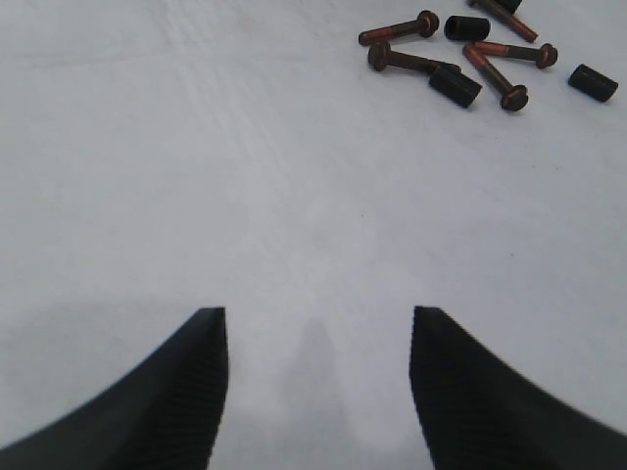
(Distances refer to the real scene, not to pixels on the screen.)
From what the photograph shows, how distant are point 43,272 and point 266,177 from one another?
109 mm

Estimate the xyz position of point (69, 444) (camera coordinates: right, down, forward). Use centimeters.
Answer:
(-3.2, 3.0, 6.4)

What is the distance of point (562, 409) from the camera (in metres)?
0.074

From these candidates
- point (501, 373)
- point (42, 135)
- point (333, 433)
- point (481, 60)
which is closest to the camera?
point (501, 373)

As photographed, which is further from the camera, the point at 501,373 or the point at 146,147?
the point at 146,147

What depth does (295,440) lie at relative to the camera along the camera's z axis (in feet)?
0.588

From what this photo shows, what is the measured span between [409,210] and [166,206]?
0.128 m

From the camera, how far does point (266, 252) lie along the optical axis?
0.735 feet

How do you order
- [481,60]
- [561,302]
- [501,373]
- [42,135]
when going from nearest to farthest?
1. [501,373]
2. [42,135]
3. [561,302]
4. [481,60]

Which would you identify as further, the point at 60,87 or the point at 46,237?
the point at 60,87

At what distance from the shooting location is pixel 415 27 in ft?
1.204

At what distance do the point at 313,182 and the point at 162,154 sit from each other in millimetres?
78

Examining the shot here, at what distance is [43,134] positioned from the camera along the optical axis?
230 millimetres

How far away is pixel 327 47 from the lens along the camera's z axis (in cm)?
33.6

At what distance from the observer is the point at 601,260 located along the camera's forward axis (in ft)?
0.919

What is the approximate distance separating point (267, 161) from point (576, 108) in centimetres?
26.0

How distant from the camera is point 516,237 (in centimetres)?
27.4

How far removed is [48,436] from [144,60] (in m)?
0.250

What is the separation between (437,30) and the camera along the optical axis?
0.393 metres

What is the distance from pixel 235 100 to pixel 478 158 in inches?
6.11

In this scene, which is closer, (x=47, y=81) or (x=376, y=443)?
(x=376, y=443)

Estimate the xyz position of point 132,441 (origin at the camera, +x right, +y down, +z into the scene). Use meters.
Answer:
(-0.024, 0.030, 0.065)

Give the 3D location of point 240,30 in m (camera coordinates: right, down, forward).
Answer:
(-0.049, -0.121, 0.320)
